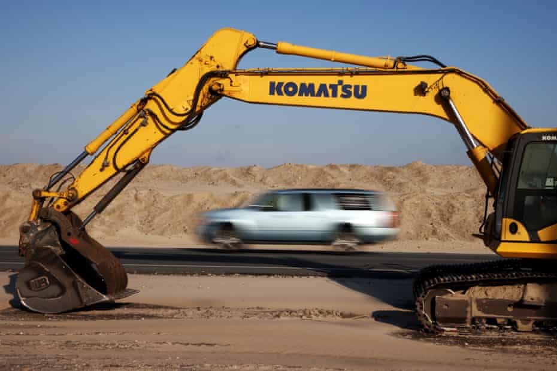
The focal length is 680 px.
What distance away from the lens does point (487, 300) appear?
9.27 m

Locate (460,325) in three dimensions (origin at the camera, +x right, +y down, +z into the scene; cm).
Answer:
(249, 192, 923)

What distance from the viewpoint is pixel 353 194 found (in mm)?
21234

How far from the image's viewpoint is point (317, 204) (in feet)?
69.3

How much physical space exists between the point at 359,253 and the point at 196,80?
11.6 meters

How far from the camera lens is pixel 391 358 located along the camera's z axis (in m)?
7.77

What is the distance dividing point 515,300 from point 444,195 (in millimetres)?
28291

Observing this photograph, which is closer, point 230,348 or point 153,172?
point 230,348

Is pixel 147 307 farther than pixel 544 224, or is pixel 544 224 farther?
pixel 147 307

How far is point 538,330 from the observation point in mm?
9250

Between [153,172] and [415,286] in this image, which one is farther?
[153,172]

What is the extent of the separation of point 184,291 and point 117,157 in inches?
130

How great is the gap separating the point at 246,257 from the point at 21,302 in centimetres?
955

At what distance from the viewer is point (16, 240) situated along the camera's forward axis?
1083 inches

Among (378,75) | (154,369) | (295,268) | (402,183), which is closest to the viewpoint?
(154,369)

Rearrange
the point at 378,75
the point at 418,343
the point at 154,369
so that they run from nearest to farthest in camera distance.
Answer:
the point at 154,369 < the point at 418,343 < the point at 378,75

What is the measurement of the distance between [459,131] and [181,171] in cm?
6084

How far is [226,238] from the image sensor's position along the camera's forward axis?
21.1m

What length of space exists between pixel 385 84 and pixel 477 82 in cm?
140

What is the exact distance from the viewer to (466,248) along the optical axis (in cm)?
2581

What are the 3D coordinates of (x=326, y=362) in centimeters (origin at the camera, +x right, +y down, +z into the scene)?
(53, 197, 748)

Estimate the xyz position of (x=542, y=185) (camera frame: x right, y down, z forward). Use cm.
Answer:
(355, 0, 909)

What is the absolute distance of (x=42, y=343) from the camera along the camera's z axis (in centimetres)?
815
